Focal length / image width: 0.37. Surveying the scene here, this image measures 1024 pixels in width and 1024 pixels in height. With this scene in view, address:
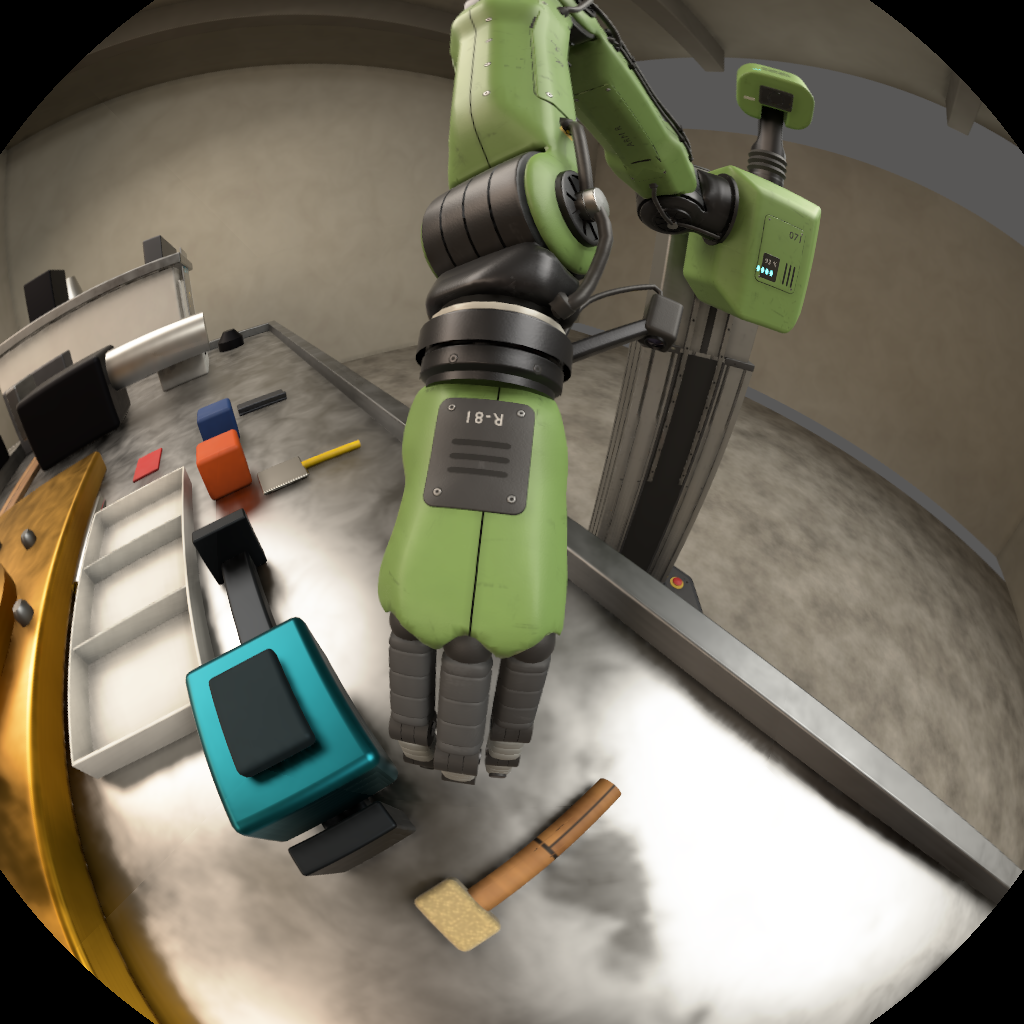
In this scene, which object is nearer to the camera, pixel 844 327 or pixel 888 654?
pixel 888 654

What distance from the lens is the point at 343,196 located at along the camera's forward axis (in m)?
2.334

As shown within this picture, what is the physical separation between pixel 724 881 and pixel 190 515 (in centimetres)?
54.2

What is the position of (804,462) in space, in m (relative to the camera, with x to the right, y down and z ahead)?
(2.415, -0.409, 2.436)

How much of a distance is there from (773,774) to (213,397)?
0.967m

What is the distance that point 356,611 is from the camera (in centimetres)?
25.3

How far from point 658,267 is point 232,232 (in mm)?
3461

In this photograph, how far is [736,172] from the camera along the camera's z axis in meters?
0.305

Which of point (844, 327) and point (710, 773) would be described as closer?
point (710, 773)

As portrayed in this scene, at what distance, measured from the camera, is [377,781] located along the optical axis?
0.131 m

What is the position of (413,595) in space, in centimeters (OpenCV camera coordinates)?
(-3.1, 2.6, 11.2)

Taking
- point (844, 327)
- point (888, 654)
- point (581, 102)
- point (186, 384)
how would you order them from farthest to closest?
point (844, 327) → point (888, 654) → point (186, 384) → point (581, 102)

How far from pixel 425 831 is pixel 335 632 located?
0.485 ft

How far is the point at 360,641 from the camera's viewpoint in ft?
0.771

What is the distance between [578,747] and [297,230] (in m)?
3.866

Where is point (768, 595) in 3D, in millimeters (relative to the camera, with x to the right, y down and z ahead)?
(1147, 374, 1385)

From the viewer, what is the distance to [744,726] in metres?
0.192

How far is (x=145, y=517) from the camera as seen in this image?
0.976 ft

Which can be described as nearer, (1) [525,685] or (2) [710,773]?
(1) [525,685]

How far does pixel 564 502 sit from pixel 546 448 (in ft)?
0.066

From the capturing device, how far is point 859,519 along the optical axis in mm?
1894

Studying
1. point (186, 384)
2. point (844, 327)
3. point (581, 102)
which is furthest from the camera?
point (844, 327)

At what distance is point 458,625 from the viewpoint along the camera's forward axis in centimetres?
11.1
